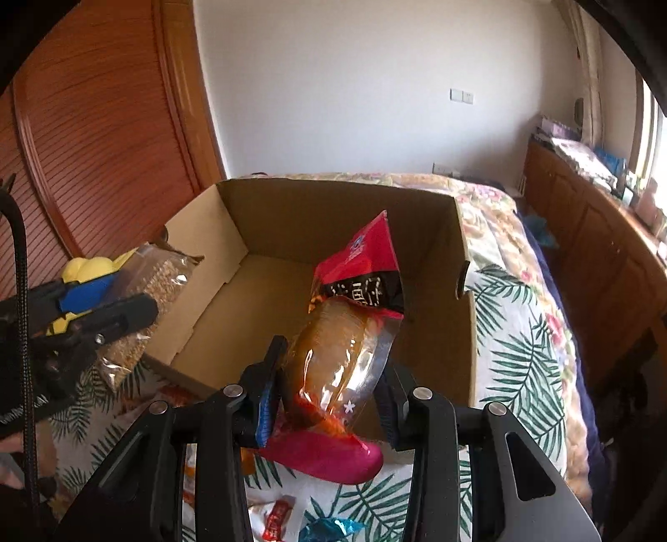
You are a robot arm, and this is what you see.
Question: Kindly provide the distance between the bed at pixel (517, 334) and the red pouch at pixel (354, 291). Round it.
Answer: 0.27 m.

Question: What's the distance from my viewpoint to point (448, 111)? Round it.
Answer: 1.38 m.

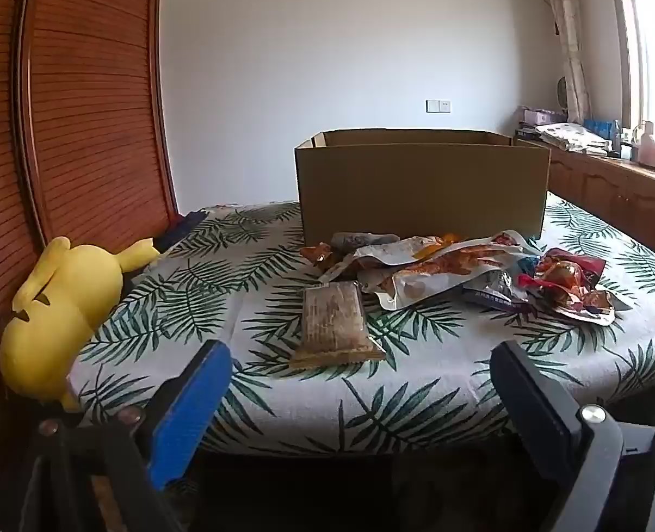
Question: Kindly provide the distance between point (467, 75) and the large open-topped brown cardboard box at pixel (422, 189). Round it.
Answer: 2.10 m.

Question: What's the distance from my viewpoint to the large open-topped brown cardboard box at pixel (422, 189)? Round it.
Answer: 0.35 m.

